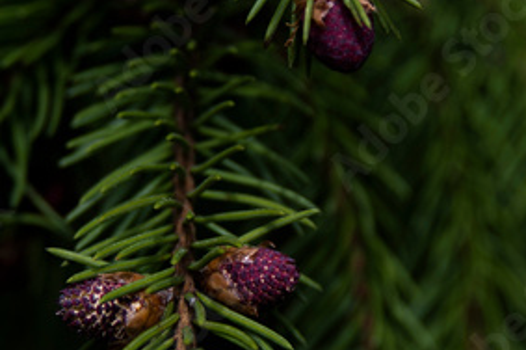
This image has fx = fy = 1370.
camera depth of the purple pinecone located at (x=110, y=311): 249 mm
the woody stem located at (x=184, y=254) range from camera: 254 mm
depth to pixel (x=311, y=121): 335 mm
farther from camera (pixel (x=227, y=276) vs pixel (x=354, y=341)): Pixel (x=354, y=341)
